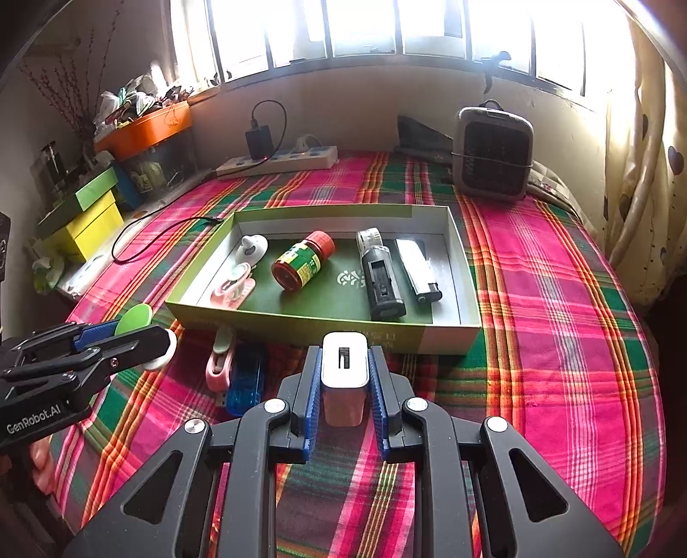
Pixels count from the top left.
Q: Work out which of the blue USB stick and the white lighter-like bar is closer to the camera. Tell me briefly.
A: The blue USB stick, I think.
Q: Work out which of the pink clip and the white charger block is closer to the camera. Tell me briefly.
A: The white charger block, I think.
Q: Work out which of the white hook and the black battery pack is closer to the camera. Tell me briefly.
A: The black battery pack, I think.
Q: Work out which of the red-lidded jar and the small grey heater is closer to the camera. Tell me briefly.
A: The red-lidded jar, I think.
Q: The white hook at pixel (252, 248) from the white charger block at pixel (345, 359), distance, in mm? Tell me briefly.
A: Looks like 175 mm.
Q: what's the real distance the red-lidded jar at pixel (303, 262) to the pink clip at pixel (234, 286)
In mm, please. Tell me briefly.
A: Around 62 mm, point to point.
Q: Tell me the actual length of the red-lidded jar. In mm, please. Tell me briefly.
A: I make the red-lidded jar about 62 mm.
